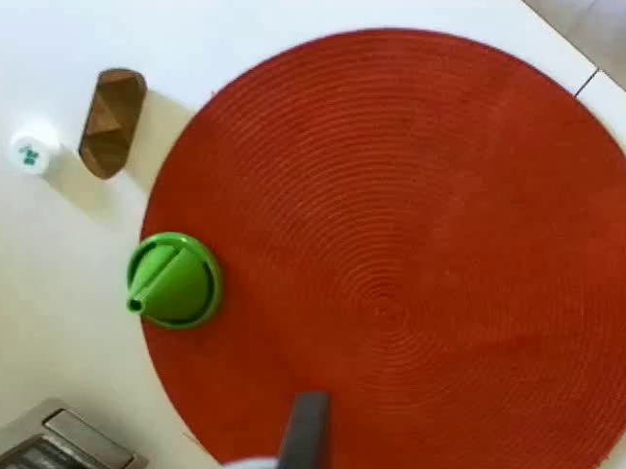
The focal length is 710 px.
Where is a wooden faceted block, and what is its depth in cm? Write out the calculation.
Location: (120, 89)
Edge pixels: (97, 175), (126, 69)
Span in pixels = √((126 - 97)² + (175 - 69)²) = 110 px
Actual span ≈ 7.1 cm
Depth = focal length × actual span / span in pixels = 710 × 7.1 / 110 = 45.8 cm
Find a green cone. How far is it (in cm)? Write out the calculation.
Location: (171, 269)
Edge pixels: (173, 328), (176, 233)
Span in pixels = √((176 - 173)² + (328 - 233)²) = 95 px
Actual span ≈ 6.7 cm
Depth = focal length × actual span / span in pixels = 710 × 6.7 / 95 = 50.1 cm
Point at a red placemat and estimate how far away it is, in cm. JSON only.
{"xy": [402, 187], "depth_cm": 47.4}
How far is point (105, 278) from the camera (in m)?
0.52
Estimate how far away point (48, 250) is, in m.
0.52
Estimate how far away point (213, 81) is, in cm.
46.6
